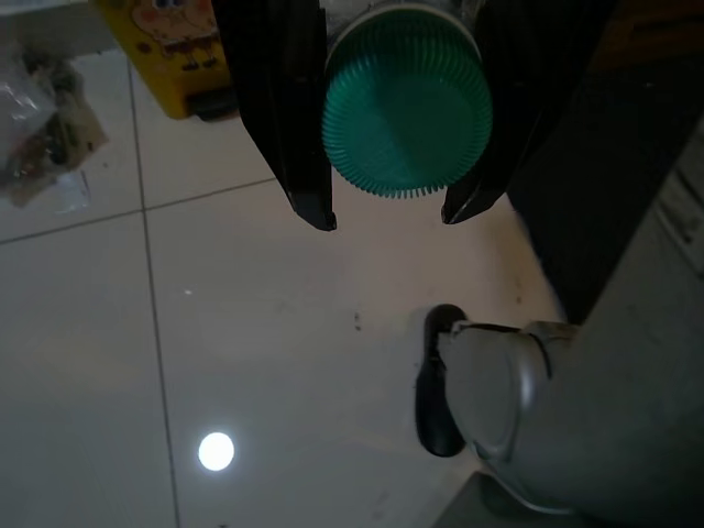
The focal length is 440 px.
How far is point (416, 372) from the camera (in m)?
0.602
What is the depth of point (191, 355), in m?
0.606
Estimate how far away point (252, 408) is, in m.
0.587
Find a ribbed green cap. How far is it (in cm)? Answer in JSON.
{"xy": [407, 110], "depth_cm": 6.9}
